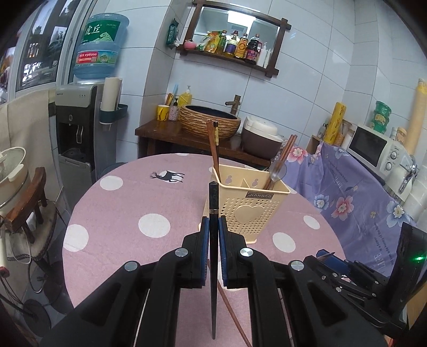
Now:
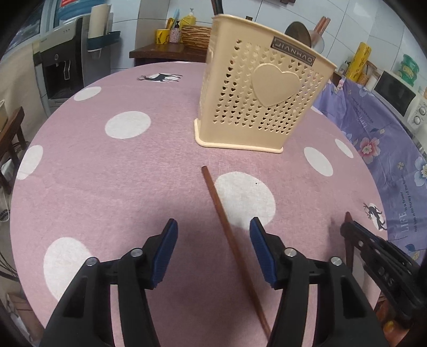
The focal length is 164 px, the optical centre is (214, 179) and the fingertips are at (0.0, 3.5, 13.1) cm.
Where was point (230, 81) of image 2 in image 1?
[222, 215]
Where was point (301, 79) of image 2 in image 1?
[264, 207]
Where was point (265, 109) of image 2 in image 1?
[242, 224]
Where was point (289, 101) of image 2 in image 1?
[257, 218]
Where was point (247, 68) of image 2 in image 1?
[232, 209]
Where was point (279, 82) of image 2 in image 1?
[250, 211]
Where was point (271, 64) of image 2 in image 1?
[245, 205]
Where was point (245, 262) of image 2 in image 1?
[229, 303]
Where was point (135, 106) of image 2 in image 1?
[155, 208]
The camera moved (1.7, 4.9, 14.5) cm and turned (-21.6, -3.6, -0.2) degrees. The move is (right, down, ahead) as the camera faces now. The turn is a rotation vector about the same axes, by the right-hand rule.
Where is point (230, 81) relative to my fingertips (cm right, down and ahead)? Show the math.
Same point in image 1: (222, 215)
Lens distortion: too large to triangulate
Depth ≈ 13.4 cm
Right of the camera ≈ 1.5 cm
Down from the camera ≈ -9.2 cm
Offset = (right, down, depth) - fingertips = (1.5, -9.2, 13.4) - (0.0, 3.5, 13.1) = (1.5, -12.7, 0.3) cm
Is that point where the fingertips would close? no
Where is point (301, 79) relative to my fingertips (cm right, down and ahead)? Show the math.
Same point in image 1: (264, 207)
Lens distortion: too large to triangulate
Depth ≈ 13.1 cm
Right of the camera ≈ 9.2 cm
Down from the camera ≈ -10.5 cm
Offset = (right, down, depth) - fingertips = (9.2, -10.5, 13.1) - (0.0, 3.5, 13.1) = (9.2, -14.0, 0.0) cm
Is that point where the fingertips would close? no
